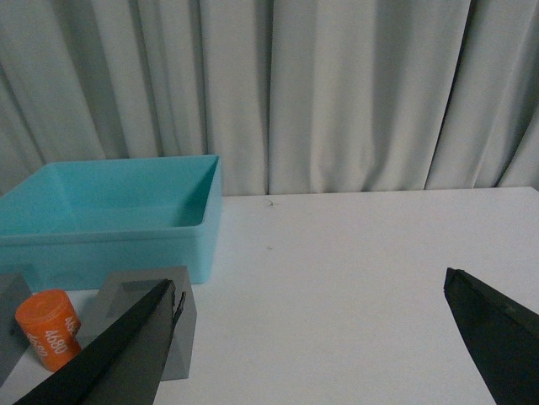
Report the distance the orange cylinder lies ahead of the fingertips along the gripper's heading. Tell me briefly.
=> 14.8cm in the pointing direction.
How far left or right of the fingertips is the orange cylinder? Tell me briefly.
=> 22.8cm to the left to line up with the orange cylinder.
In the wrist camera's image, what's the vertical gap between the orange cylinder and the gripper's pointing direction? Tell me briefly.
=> Estimate: 20.3cm down.
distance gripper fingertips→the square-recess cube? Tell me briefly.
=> Distance is 28.2cm.
